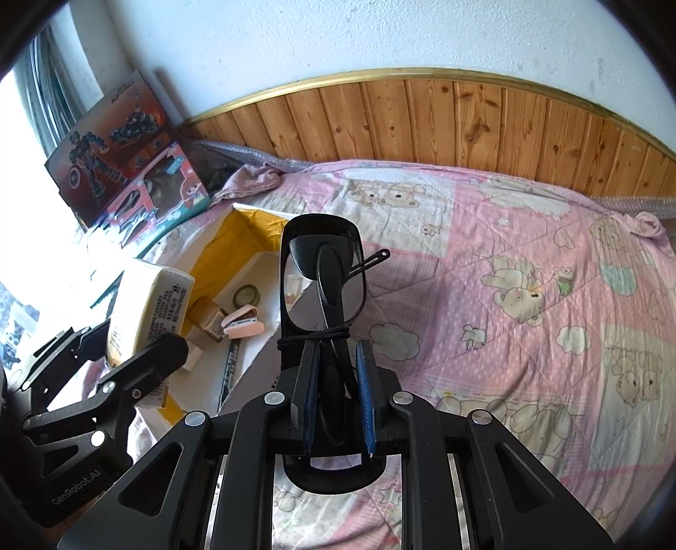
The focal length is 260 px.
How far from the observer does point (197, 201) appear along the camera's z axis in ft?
1.811

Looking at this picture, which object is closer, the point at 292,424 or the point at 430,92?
the point at 292,424

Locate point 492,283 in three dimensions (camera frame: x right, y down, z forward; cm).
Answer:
(22.3, 0.4, 32.2)

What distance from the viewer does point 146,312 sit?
0.322 ft

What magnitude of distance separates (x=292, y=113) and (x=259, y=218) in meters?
0.336

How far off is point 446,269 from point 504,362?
158mm

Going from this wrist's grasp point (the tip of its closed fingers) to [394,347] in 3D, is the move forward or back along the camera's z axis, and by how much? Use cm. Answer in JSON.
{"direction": "forward", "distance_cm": 18.0}

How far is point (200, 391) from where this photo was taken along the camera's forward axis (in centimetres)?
32.9

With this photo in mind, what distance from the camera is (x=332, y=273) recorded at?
0.429ft

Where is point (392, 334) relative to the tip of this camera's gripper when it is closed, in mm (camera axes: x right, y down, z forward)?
(72, 32, 191)

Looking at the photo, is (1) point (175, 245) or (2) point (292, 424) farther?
(1) point (175, 245)

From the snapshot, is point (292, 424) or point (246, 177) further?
point (246, 177)

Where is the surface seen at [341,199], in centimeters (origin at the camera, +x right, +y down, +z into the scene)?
(1.4, -16.3, 51.3)

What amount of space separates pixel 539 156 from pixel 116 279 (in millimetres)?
1022

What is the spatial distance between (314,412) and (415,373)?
0.234m

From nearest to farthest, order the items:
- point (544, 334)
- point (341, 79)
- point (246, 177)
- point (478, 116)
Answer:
point (544, 334), point (478, 116), point (341, 79), point (246, 177)

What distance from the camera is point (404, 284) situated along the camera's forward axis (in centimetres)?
35.9

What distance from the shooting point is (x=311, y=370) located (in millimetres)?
95

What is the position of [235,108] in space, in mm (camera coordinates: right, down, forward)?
(-260, -451, 543)

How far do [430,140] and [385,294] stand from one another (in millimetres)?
342

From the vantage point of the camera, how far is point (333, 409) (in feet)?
0.339

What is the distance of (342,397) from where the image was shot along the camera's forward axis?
10.6cm

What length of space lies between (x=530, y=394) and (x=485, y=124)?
45.6cm

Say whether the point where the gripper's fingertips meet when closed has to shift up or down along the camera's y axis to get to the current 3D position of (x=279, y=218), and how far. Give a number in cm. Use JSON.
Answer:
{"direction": "up", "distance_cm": 11.9}

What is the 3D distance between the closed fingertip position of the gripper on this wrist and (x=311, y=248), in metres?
0.056

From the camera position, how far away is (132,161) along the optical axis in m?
0.570

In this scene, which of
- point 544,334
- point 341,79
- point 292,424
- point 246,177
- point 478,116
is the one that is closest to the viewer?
point 292,424
